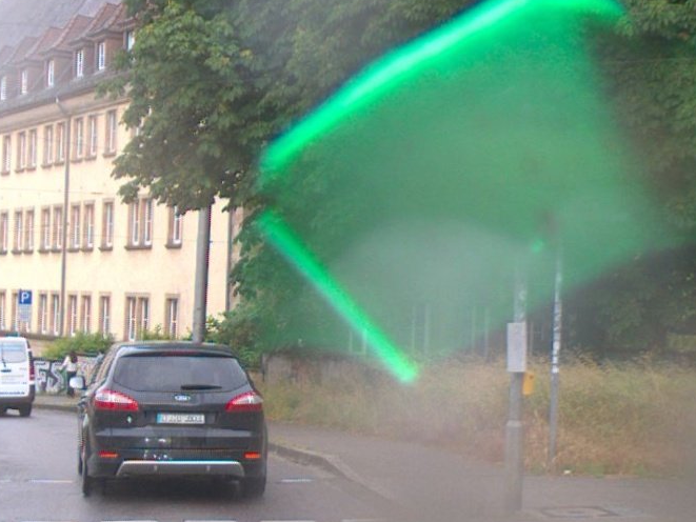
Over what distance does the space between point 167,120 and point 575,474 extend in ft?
56.4

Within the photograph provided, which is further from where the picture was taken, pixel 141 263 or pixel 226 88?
pixel 141 263

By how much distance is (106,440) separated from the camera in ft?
50.9

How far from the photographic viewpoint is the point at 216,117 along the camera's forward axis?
3404cm

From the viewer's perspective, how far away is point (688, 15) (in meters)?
30.7

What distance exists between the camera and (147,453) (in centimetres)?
1540

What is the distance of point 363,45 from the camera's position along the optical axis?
29458 mm

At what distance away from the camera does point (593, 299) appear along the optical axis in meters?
30.9

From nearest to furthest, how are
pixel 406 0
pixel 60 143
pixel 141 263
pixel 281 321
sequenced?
pixel 406 0 → pixel 281 321 → pixel 141 263 → pixel 60 143

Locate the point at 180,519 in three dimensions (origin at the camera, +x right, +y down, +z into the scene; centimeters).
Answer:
(-150, 221, 1511)

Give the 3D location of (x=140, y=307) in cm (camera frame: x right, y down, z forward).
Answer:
(-849, 184, 6941)

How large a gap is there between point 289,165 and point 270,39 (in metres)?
4.49

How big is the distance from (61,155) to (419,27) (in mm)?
52247

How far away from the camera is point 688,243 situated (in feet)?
113

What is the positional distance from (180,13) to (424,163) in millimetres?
5687

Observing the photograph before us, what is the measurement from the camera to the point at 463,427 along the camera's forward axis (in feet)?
73.8

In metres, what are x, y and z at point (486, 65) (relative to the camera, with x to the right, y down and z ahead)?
(2.57, -3.46, 31.91)

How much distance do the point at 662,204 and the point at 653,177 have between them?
219 inches

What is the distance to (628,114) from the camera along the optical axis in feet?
99.6

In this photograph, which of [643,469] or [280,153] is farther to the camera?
[280,153]

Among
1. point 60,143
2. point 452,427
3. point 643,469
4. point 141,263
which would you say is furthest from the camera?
point 60,143

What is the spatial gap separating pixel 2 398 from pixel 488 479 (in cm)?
2331
